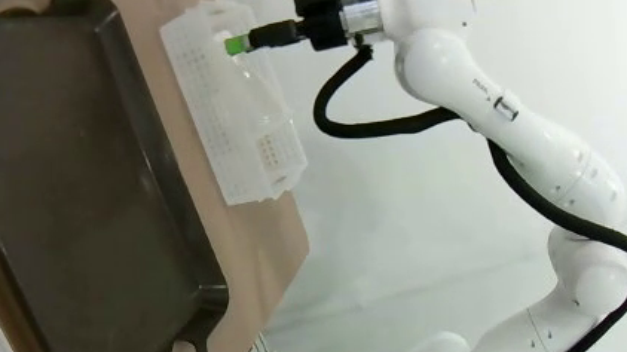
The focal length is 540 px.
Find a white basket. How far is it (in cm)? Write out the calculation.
Position in the image: (232, 94)
Edge pixels: (199, 4), (271, 197)
Size in pixels = sqrt((271 - 199)^2 + (197 - 4)^2) = 206 px
Real size: about 27.5 cm
Depth = focal length * real size / size in pixels = 540 * 27.5 / 206 = 72.1 cm
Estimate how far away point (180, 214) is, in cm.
60.5
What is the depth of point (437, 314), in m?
1.94
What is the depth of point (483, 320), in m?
1.89
